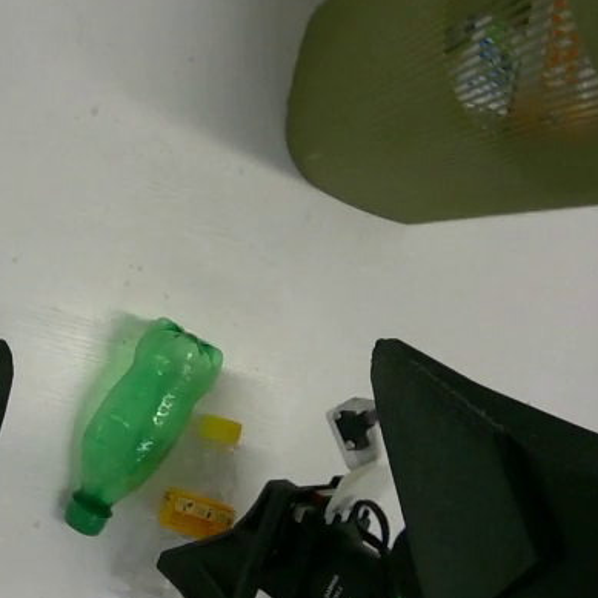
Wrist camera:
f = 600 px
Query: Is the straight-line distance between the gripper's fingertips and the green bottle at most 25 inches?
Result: yes
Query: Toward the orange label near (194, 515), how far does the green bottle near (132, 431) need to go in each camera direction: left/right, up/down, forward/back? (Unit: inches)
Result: right 1.6, down 2.6, forward 0.7
